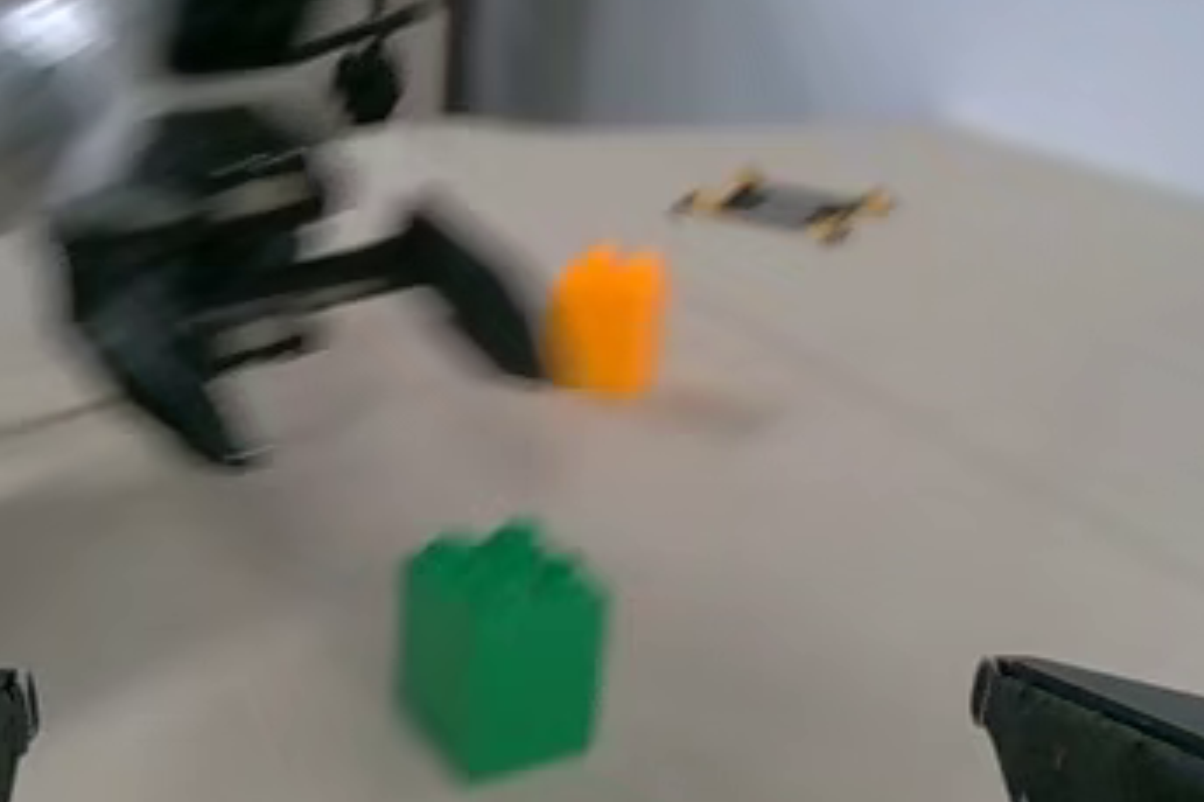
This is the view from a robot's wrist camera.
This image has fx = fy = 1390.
**Question:** In terms of width, is the green cube at x=505, y=621 larger than 1 in?
Options: No | Yes
**Answer:** Yes

**Question:** Tell me the move, in the camera's own directions (left/right, up/down, forward/back), that brings the green cube at x=505, y=621 to where the orange-yellow cube at x=614, y=302 is.
Options: 1.6 in right / 3.9 in down / 7.0 in forward | 1.6 in right / 3.9 in up / 7.0 in forward | 1.6 in left / 3.9 in up / 7.0 in forward | 1.6 in left / 3.9 in down / 7.0 in forward
**Answer:** 1.6 in right / 3.9 in up / 7.0 in forward

